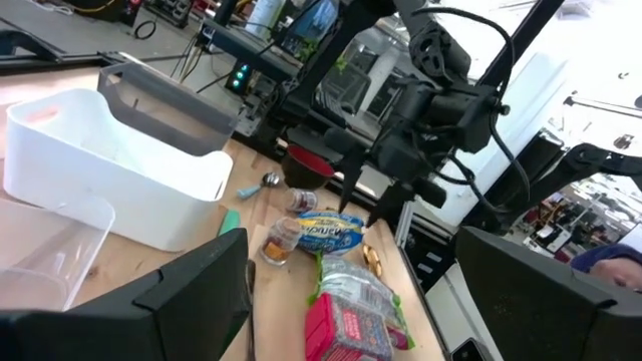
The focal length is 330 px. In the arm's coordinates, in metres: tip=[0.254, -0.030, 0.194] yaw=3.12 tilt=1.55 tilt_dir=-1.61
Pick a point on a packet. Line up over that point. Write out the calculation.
Packet: at (326, 233)
Spot straight below the gripper: below the picture
Offset right in the picture ≈ 0.089 m
Offset up in the picture ≈ 0.327 m
Picture right, in the arm's axes = (cos(yaw), sin(yaw)) = (cos(3.12), sin(3.12)) = (-1.000, 0.022)
Picture up, in the arm's axes = (-sin(yaw), cos(yaw)) = (-0.022, -1.000)
Move = offset right × picture right + offset up × picture up = 0.089 × (-1.000, 0.022) + 0.327 × (-0.022, -1.000) = (-0.096, -0.325) m
Target = tip + move = (0.254, -0.030) + (-0.096, -0.325) = (0.158, -0.355) m
Distance to move = √((-0.096)² + (-0.325)²) = 0.339 m
Lined up before moving (within 0.02 m)? 0.339 ≥ 0.02, so no
